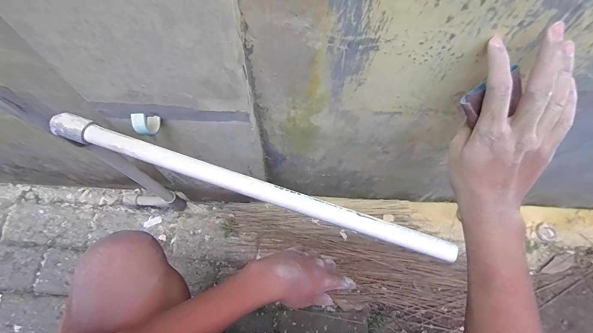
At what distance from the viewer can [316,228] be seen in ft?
2.481

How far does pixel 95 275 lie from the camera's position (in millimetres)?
366

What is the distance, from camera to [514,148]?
11.41 inches

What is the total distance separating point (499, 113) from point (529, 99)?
0.024 metres

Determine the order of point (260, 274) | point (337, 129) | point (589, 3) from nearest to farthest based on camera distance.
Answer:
point (589, 3), point (260, 274), point (337, 129)

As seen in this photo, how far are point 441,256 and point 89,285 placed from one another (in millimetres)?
412

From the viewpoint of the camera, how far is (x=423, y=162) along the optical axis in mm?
557

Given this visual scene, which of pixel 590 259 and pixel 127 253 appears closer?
pixel 127 253

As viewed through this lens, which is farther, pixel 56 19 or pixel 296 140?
pixel 296 140

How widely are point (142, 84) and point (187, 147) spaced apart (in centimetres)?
14.4

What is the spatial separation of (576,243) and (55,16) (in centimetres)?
108.9

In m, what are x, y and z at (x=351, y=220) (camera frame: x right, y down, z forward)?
(0.061, 0.059, 0.334)

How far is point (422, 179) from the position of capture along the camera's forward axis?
0.647m

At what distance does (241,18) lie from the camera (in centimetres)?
28.1

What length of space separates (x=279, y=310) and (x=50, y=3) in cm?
67.5

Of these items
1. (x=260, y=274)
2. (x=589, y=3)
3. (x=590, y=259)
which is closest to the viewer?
(x=589, y=3)

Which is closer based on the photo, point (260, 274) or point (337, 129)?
point (260, 274)

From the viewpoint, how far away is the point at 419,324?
0.714 meters

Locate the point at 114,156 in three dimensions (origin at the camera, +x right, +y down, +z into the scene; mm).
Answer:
(-276, -15, 458)

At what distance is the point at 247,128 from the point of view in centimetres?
41.1

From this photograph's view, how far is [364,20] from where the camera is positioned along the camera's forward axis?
0.903ft

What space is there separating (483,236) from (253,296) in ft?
0.844

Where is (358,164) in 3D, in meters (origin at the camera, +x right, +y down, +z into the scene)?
(0.122, -0.005, 0.590)
